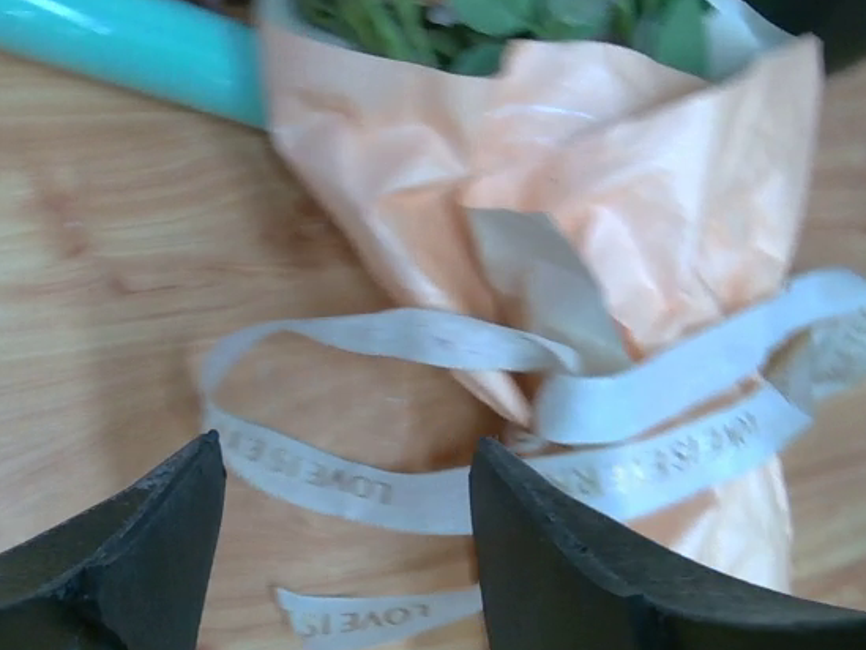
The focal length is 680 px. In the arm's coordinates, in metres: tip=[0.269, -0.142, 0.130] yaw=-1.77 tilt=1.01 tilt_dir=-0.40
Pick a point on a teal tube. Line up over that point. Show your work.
Teal tube: at (120, 33)
Going straight down, the gripper lands at: (251, 441)
Offset right in the image ≈ -0.053 m
Offset up in the image ≈ 0.132 m
Image right, in the arm's axes = (cos(yaw), sin(yaw)) = (cos(-1.77), sin(-1.77)) = (-0.198, -0.980)
Image up, in the arm's axes = (-sin(yaw), cos(yaw)) = (0.980, -0.198)
Move = offset right × image right + offset up × image up = -0.053 × (-0.198, -0.980) + 0.132 × (0.980, -0.198) = (0.140, 0.026) m
New position = tip + move = (0.269, -0.142) + (0.140, 0.026) = (0.409, -0.116) m
Distance to move = √(0.140² + 0.026²) = 0.142 m
Already lined up (within 0.02 m)? 0.142 ≥ 0.02, so no
